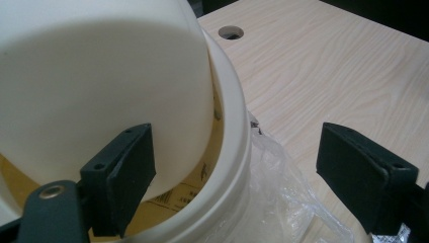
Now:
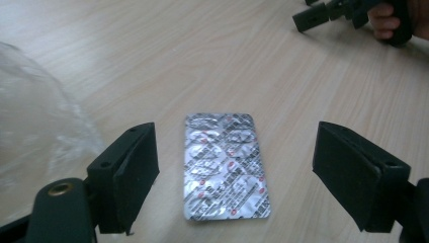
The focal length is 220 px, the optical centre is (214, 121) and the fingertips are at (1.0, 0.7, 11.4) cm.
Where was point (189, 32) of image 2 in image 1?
[336, 98]
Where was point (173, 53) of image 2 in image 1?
[328, 119]
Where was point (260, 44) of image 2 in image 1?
[402, 114]
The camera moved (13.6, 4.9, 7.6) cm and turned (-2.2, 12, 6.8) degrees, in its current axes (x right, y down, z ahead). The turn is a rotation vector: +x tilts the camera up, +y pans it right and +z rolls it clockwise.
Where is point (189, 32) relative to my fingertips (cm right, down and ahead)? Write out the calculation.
Same point in image 1: (336, 98)
Lens distortion: small
With the camera's turn undone = (336, 98) rotated by (2.2, -12, -6.8) degrees = (278, 81)
Shift in x = 278 - 189 = 89 px
Pixels from centre = 278 - 214 = 64 px
Depth = (focal length * move right - pixels from centre * move ahead) / shift = (220 * 13.6 - 64 * 7.6) / 89 = (2992 - 486.4) / 89 = 2505.6 / 89 = 28.2 cm
Right of the camera = (x - centre x) * depth / focal length = (189 - 214) * 28.2 / 220 = -3.2 cm
Down from the camera = (y - centre y) * depth / focal length = (32 - 121) * 28.2 / 220 = -11.4 cm
Offset = (right, down, depth) - fingertips = (-3.2, -11.4, 28.2) - (1.0, 0.7, 11.4) = (-4.2, -12.1, 16.8) cm
Between the fingers? no
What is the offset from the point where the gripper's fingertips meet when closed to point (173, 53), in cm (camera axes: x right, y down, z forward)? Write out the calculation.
Same point in image 1: (328, 119)
Lens distortion: small
With the camera's turn undone = (328, 119) rotated by (2.2, -12, -6.8) degrees = (273, 101)
Shift in x = 273 - 173 = 100 px
Pixels from centre = 273 - 214 = 59 px
Depth = (focal length * move right - pixels from centre * move ahead) / shift = (220 * 13.6 - 59 * 7.6) / 100 = (2992 - 448.4) / 100 = 2543.6 / 100 = 25.4 cm
Right of the camera = (x - centre x) * depth / focal length = (173 - 214) * 25.4 / 220 = -4.7 cm
Down from the camera = (y - centre y) * depth / focal length = (53 - 121) * 25.4 / 220 = -7.9 cm
Offset = (right, down, depth) - fingertips = (-4.7, -7.9, 25.4) - (1.0, 0.7, 11.4) = (-5.7, -8.6, 14.0) cm
Between the fingers? no
